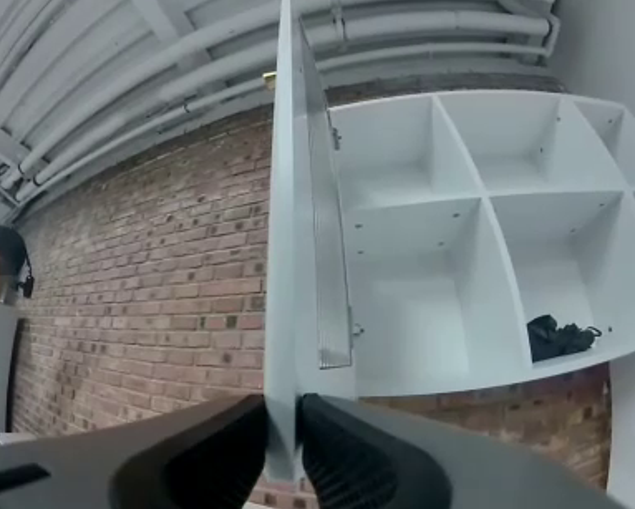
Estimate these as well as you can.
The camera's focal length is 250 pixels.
**Estimate the distance between the camera and point (420, 213). Use a full sentence.**
Measured from the camera, point (420, 213) is 18.9 inches away.

**How far from the camera would you say point (370, 116) is? Use a full sentence.**
Measured from the camera, point (370, 116) is 24.5 inches away.

**The cabinet door located at (294, 219) from point (201, 120), distance? Use a full sentence.**
Measured point to point, the cabinet door located at (294, 219) and point (201, 120) are 59.0 inches apart.

**does the cabinet door located at (294, 219) sit further than 4 inches away from the lens**
Yes.

